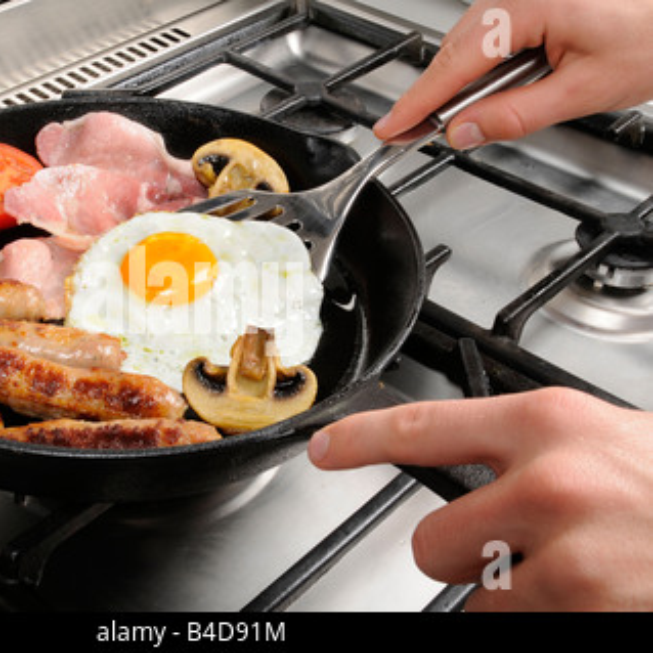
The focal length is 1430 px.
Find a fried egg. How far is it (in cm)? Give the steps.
Pixel: (195, 291)
Edges: (70, 289), (322, 291)
Size in the image = √((322 − 70)² + (291 − 289)²) = 252 px
True size ≈ 12.2 cm
Depth = focal length × true size / size in the image = 1430 × 12.2 / 252 = 69.2 cm
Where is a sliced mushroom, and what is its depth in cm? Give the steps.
Pixel: (248, 385)
Edges: (183, 389), (316, 381)
Size in the image = √((316 − 183)² + (389 − 381)²) = 133 px
True size ≈ 5.7 cm
Depth = focal length × true size / size in the image = 1430 × 5.7 / 133 = 61.3 cm
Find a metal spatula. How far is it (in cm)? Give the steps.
Pixel: (346, 185)
Edges: (187, 209), (547, 62)
Size in the image = √((547 − 187)² + (209 − 62)²) = 389 px
True size ≈ 19.1 cm
Depth = focal length × true size / size in the image = 1430 × 19.1 / 389 = 70.2 cm
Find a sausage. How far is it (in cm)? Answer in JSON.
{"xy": [113, 432], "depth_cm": 57.6}
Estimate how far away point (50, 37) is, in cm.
86.1
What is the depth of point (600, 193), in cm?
79.2
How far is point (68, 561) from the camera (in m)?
0.59
